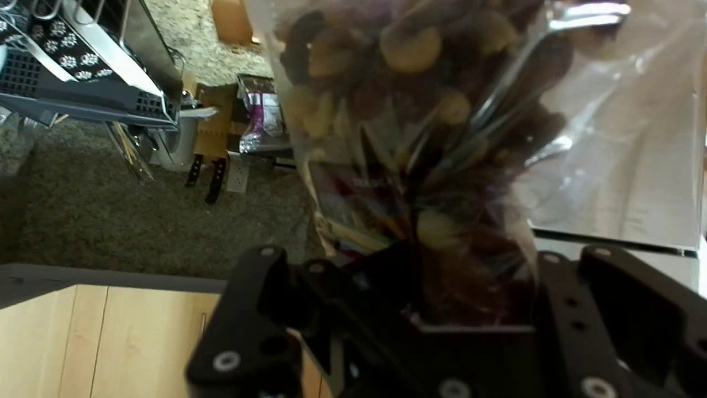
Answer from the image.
sensor-to-spot at pixel (x=163, y=22) distance	1075mm
farther item, the spot at pixel (x=64, y=349) vs the spot at pixel (x=202, y=218)	the spot at pixel (x=202, y=218)
lens-to-spot at pixel (x=676, y=105) distance	1007mm
distance from the spot at pixel (x=676, y=105) to the spot at pixel (x=64, y=349)	1683mm
straight-line distance the spot at pixel (x=89, y=353) to the spot at pixel (x=163, y=22)	899mm
farther object (the spot at pixel (x=89, y=353) | the spot at pixel (x=22, y=325))	the spot at pixel (x=89, y=353)
